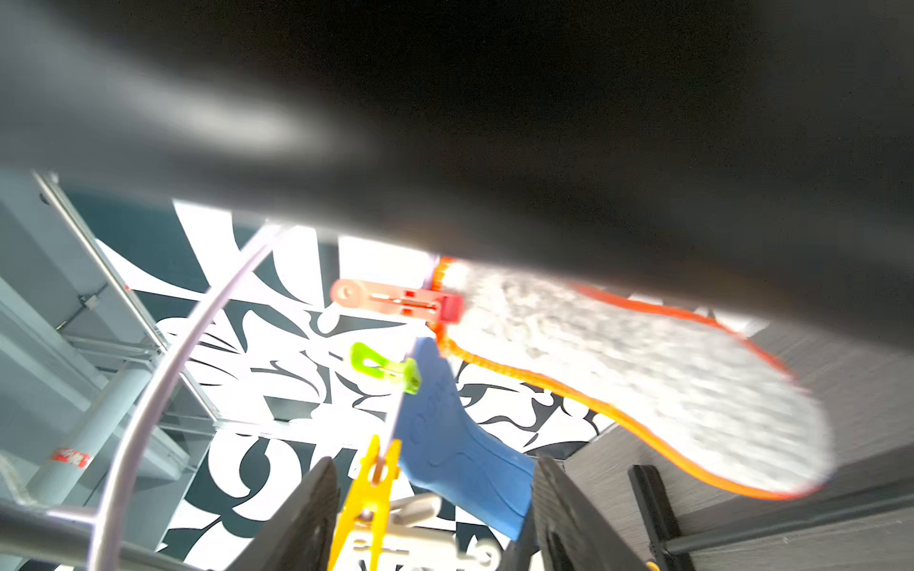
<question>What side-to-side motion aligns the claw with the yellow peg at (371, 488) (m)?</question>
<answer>0.023 metres to the left</answer>
